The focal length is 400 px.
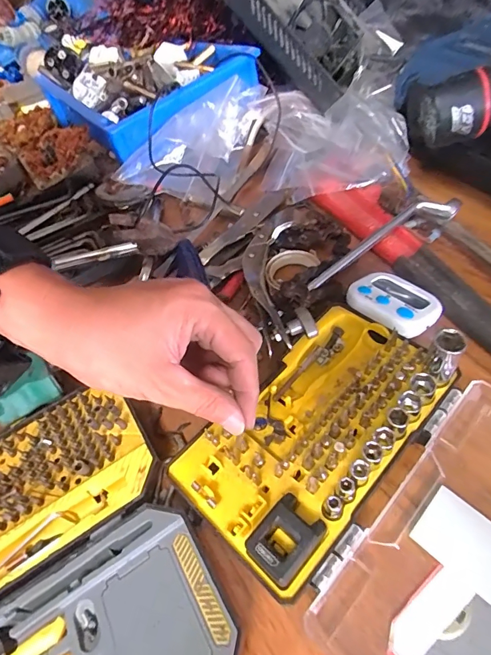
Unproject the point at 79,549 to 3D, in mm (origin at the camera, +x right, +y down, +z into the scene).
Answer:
(-101, 134, 242)

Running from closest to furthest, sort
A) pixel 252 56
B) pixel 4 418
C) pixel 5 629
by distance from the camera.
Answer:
pixel 5 629
pixel 4 418
pixel 252 56

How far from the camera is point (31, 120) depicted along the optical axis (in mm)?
579

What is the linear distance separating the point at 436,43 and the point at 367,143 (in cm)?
15.3

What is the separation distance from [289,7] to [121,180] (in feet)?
1.141

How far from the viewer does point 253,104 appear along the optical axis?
19.60 inches

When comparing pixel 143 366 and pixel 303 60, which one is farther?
pixel 303 60

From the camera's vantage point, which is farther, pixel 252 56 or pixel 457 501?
pixel 252 56

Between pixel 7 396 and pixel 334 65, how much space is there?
52.4cm

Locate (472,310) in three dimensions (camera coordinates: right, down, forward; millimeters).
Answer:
(183, -14, 323)

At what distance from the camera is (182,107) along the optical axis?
0.461 metres

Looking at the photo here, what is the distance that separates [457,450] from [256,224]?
27.1 cm

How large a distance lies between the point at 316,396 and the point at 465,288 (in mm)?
163

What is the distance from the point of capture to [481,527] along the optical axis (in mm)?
236

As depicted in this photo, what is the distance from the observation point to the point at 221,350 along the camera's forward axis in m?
0.220

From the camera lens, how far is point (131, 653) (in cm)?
21.0

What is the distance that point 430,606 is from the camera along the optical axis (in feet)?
0.720

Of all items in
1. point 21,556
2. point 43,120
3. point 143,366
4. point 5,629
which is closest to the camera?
point 143,366

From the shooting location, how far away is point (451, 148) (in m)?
0.383

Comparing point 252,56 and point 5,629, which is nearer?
point 5,629

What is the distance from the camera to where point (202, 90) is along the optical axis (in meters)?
0.468

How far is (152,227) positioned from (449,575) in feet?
1.069

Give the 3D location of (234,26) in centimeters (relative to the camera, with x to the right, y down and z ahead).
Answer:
(-1.5, -39.3, 52.3)
